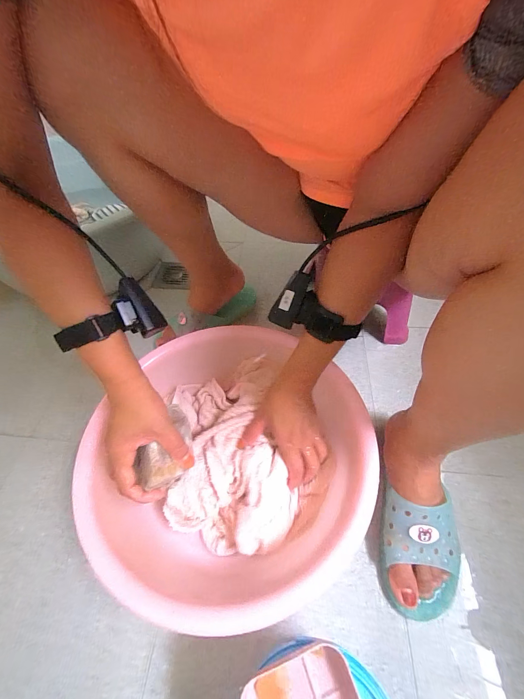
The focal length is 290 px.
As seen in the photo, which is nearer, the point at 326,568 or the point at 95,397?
the point at 326,568

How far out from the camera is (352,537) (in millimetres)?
302

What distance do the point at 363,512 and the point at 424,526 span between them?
10.8 centimetres

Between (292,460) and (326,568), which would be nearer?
(326,568)

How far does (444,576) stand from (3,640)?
0.534 meters

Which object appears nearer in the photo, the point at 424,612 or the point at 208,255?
the point at 424,612

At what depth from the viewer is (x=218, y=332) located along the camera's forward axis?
0.479 m

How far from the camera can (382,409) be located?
50.9 cm

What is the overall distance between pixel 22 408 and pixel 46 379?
64 mm

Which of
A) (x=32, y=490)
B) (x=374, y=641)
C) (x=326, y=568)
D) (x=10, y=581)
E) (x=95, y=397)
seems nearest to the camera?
(x=326, y=568)

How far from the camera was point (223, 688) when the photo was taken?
32.3 centimetres

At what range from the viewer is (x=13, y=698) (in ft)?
1.038

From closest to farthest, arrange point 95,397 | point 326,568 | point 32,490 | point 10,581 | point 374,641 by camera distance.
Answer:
point 326,568
point 374,641
point 10,581
point 32,490
point 95,397

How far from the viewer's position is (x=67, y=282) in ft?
0.978

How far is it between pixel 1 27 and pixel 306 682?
0.517m

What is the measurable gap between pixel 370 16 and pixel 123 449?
0.378 metres

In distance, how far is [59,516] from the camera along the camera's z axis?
0.435m

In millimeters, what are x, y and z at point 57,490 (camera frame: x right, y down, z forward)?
(-320, 220, 456)

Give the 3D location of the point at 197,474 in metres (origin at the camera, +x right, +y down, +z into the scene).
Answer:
(-0.088, 0.169, 0.395)

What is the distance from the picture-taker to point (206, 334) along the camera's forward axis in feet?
1.567

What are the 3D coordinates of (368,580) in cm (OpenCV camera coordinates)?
(13.6, 29.4, 37.2)

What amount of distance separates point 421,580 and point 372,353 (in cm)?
35.4

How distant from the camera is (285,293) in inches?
13.56
